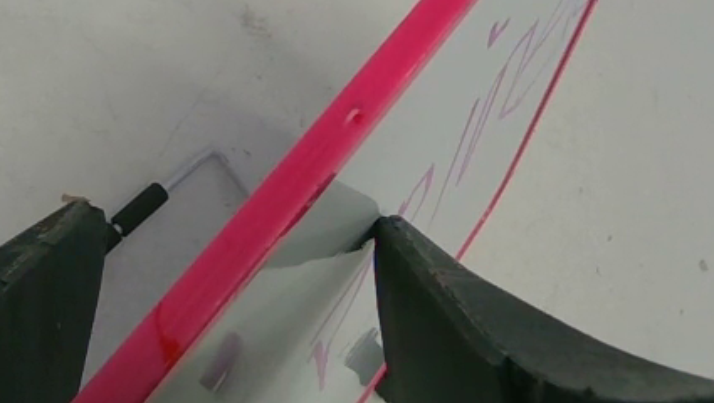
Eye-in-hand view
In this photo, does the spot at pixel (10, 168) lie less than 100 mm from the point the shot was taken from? no
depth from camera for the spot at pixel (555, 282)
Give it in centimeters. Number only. 51.0
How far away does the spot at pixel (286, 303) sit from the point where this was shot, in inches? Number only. 4.9
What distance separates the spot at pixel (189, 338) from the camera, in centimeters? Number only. 8.6
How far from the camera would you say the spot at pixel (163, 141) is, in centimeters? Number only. 32.8
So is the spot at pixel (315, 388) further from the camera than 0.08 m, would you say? yes
